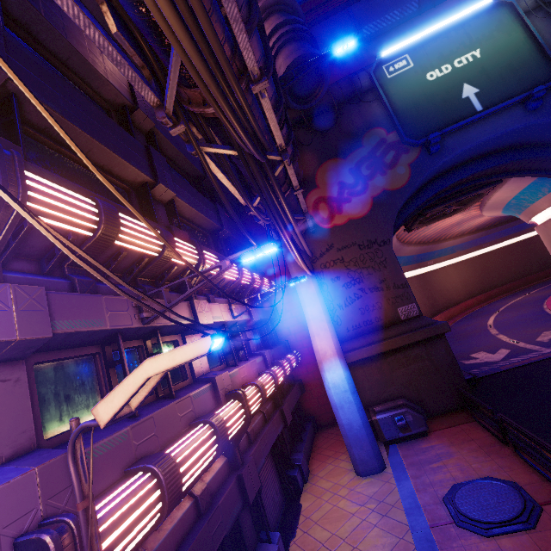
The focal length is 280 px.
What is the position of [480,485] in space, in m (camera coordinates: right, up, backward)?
(5.85, -6.00, -7.85)

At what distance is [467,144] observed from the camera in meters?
14.7

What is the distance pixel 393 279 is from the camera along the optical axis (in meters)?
14.7

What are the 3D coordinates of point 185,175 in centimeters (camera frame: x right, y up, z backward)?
(-431, 480, -1320)

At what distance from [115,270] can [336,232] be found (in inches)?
475

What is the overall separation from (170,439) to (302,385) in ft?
40.8

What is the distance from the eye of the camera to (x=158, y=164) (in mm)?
9211

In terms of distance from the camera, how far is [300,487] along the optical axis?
35.3 ft

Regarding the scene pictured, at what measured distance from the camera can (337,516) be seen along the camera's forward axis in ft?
28.9

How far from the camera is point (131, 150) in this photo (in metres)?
8.11

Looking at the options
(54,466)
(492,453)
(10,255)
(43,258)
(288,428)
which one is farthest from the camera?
(288,428)

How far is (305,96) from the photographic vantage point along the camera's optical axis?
47.7 ft

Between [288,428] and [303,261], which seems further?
[288,428]

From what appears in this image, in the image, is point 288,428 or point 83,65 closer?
point 83,65

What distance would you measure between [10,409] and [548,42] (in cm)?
2498

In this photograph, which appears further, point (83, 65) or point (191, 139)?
point (83, 65)

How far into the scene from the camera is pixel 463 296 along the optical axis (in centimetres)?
4509

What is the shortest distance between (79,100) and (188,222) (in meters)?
5.28

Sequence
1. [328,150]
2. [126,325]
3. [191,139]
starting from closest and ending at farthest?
[126,325], [191,139], [328,150]

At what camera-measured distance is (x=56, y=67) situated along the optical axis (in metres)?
7.36

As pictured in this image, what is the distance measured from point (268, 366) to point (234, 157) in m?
8.60

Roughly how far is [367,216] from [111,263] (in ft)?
43.5

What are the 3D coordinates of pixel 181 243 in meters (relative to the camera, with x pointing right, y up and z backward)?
(-2.63, 0.90, -7.70)
